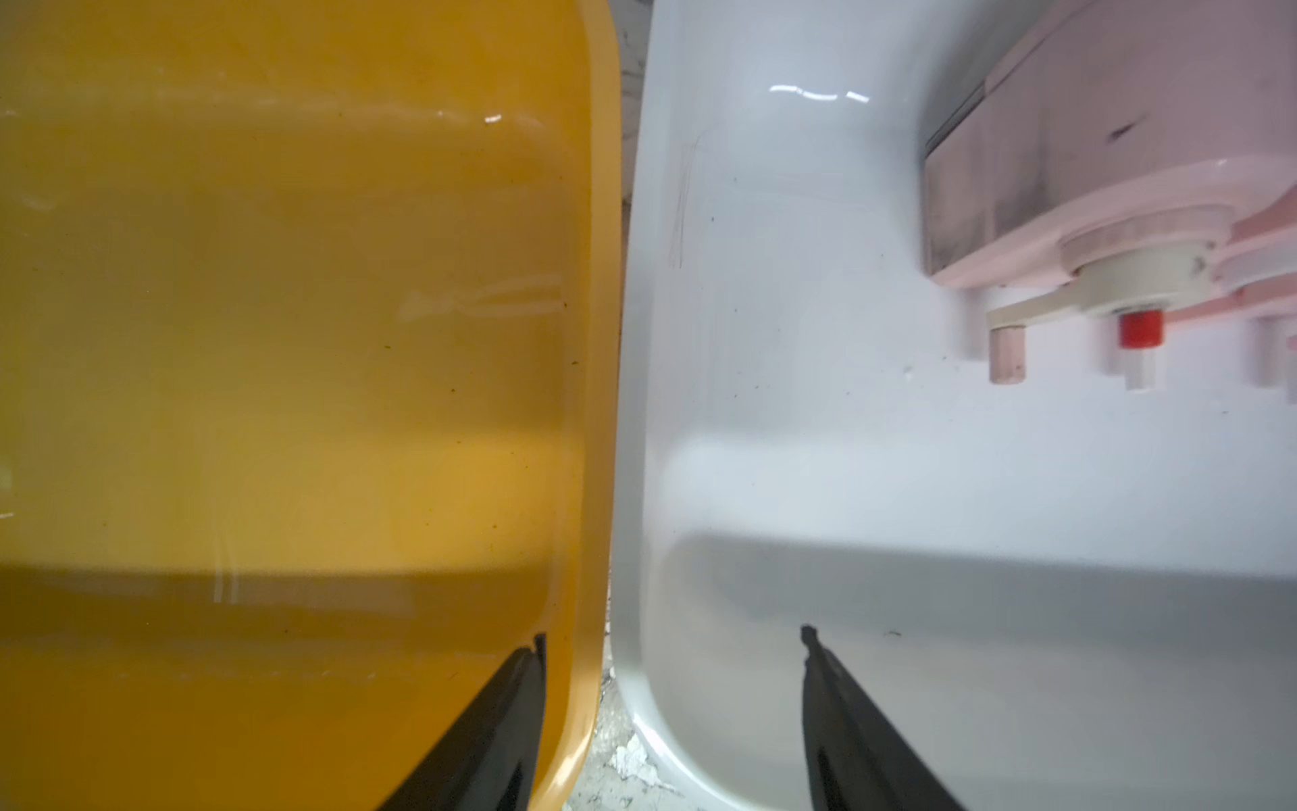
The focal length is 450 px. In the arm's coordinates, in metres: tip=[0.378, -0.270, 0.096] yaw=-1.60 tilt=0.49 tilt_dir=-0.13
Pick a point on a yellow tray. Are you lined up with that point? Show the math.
Yellow tray: at (313, 212)
Spot straight below the gripper: (659, 629)
Gap right in the image ≈ -0.130 m
Gap up in the image ≈ 0.124 m
Image right, in the arm's axes = (cos(yaw), sin(yaw)) = (cos(-1.60), sin(-1.60)) = (-0.029, -1.000)
Image up, in the arm's axes = (-sin(yaw), cos(yaw)) = (1.000, -0.029)
Move = gap right × image right + gap up × image up = -0.130 × (-0.029, -1.000) + 0.124 × (1.000, -0.029) = (0.128, 0.126) m
Target = tip + move = (0.378, -0.270) + (0.128, 0.126) = (0.506, -0.144) m
Length of the move = √(0.128² + 0.126²) = 0.180 m
Lined up (within 0.02 m)? 0.180 ≥ 0.02, so no
